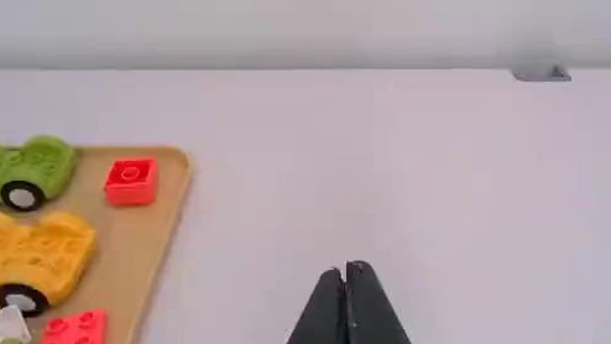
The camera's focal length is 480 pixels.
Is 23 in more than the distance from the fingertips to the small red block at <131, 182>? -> Yes.
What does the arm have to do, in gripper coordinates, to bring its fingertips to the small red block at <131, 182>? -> Left: 6.3 in; down: 5.2 in; forward: 9.2 in.
